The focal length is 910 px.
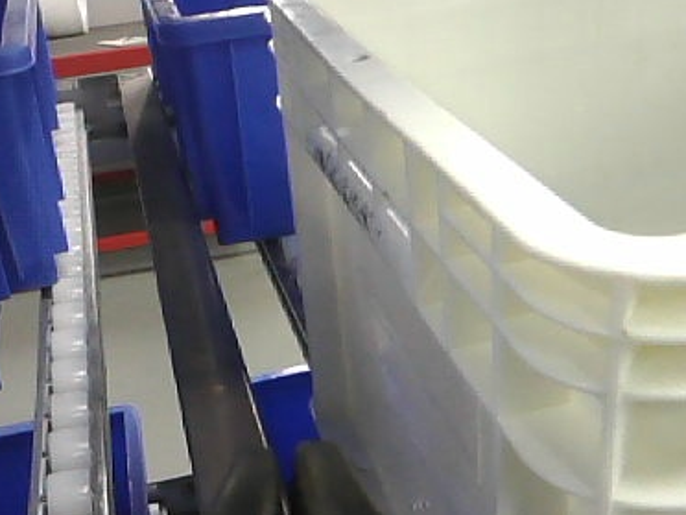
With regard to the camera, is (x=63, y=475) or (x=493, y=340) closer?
(x=493, y=340)

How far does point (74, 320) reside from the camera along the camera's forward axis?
0.60 metres

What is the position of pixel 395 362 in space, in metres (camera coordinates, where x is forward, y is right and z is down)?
(0.303, 0.017, 0.035)

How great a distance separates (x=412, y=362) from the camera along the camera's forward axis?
28.0cm

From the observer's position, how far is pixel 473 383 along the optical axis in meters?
0.21

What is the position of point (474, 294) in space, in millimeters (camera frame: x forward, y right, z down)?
(197, 28, 8)

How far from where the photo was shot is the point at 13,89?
553 millimetres

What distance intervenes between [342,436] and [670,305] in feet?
0.91

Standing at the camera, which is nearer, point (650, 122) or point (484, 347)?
point (484, 347)

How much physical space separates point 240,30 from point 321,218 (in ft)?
0.88

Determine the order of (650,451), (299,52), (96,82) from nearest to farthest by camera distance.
(650,451)
(299,52)
(96,82)

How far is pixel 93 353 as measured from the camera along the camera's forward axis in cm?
57.0

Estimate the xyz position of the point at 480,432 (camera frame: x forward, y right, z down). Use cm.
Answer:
(22.3, 3.3, 4.3)

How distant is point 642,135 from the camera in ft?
1.51

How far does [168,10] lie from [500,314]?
1.564 ft

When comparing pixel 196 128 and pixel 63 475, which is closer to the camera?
pixel 63 475

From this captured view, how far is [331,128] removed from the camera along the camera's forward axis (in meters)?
0.30

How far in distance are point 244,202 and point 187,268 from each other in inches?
2.85

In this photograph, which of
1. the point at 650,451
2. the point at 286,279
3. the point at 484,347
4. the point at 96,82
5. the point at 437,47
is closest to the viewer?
the point at 650,451

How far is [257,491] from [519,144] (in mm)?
365

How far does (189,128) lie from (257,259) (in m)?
0.15

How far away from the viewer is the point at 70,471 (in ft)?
1.52

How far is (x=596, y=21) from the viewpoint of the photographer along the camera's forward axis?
0.43 metres
